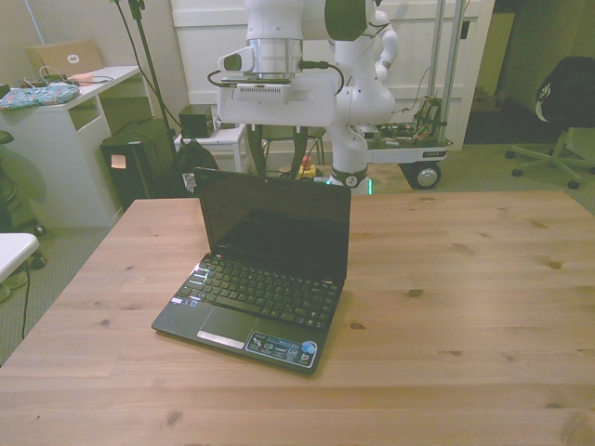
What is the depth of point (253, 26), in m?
0.522
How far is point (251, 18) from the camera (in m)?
0.520
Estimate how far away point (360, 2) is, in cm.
53.9
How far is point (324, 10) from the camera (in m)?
0.551
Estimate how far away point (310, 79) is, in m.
0.546
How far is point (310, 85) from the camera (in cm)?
54.9
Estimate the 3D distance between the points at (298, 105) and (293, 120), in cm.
2.5
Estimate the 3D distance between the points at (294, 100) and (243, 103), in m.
0.087
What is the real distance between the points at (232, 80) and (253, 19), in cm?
9.3
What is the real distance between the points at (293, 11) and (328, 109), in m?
0.142
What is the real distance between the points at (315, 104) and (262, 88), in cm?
9.0
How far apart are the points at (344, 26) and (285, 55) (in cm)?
11.0
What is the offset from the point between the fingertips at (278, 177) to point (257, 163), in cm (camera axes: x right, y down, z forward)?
-3.7, -2.3, -1.1
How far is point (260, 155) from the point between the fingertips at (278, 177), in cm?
5.0
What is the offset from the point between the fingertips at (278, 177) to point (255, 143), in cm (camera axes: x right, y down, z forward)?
-3.8, -5.6, -2.5
